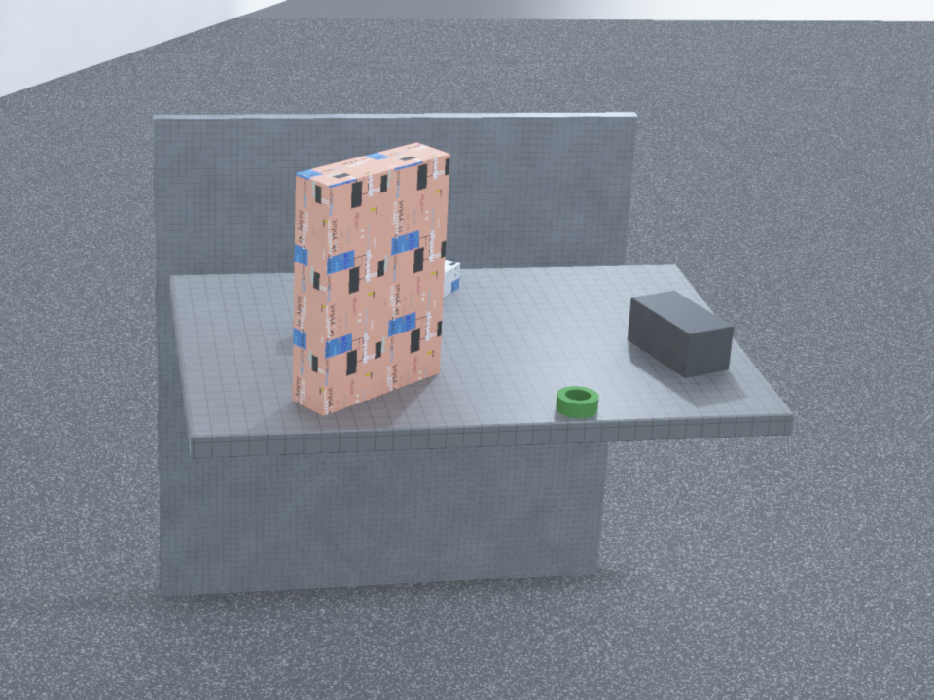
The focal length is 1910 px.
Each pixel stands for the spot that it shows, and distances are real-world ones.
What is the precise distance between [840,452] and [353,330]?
181.9cm

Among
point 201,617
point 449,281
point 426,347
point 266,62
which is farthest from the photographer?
point 266,62

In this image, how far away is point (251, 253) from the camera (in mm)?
2984

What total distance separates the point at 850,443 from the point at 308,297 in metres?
1.921

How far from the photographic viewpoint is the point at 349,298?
224.0 centimetres

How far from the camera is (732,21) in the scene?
23.593 ft

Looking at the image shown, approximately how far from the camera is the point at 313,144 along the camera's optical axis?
2.932 metres

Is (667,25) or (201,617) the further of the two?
(667,25)

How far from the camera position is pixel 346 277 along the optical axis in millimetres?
2225

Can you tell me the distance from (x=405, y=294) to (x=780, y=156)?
3.534m

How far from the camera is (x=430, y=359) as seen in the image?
7.812ft

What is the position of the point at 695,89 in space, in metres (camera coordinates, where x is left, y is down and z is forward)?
(-0.751, -0.857, 6.284)

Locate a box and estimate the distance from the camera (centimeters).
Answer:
(369,275), 225.2 centimeters

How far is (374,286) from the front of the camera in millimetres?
2264

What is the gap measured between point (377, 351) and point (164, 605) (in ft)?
3.425

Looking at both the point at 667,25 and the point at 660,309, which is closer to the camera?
the point at 660,309

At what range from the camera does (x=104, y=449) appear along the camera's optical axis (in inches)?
145.04

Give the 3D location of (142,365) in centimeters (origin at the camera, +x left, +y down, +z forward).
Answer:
(68.9, 3.2, 405.5)
